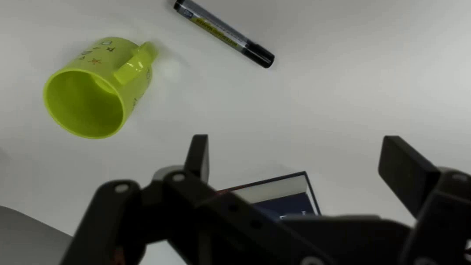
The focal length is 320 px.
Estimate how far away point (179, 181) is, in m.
0.113
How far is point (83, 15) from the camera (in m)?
0.379
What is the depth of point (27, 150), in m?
0.505
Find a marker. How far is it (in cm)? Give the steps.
Position in the image: (224, 32)
Edges: (175, 0), (272, 64)
Size in pixels = √((272 - 175)² + (64 - 0)²) = 116 px
Physical size ≈ 12.8 cm
Depth = focal length × physical size / size in pixels = 320 × 12.8 / 116 = 35.3 cm
